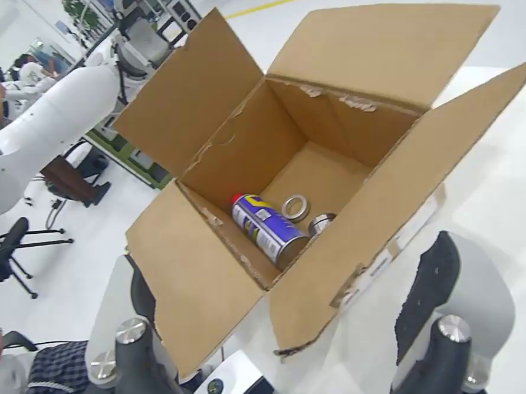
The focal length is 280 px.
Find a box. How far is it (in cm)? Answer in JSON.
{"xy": [340, 125], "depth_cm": 41.3}
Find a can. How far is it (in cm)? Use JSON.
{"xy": [277, 237], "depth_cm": 41.3}
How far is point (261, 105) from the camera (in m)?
0.478
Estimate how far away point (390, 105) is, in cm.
29.4
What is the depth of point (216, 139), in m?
0.472
